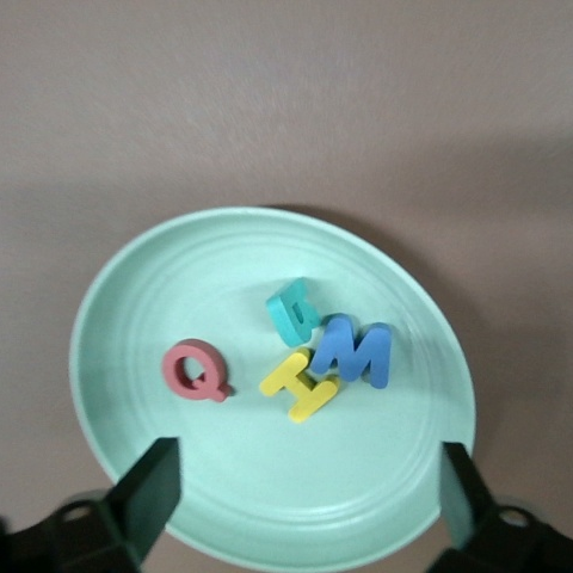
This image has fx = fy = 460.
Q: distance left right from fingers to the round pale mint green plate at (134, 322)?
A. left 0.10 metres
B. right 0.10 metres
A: A. left 0.10 metres
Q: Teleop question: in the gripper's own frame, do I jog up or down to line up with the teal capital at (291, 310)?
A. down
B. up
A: B. up
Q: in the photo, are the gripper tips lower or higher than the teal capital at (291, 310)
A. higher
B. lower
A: B. lower
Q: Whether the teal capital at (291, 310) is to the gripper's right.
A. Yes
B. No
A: B. No
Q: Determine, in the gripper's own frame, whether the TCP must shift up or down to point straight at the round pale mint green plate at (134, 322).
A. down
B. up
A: B. up
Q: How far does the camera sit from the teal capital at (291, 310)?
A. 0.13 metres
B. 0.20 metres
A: B. 0.20 metres
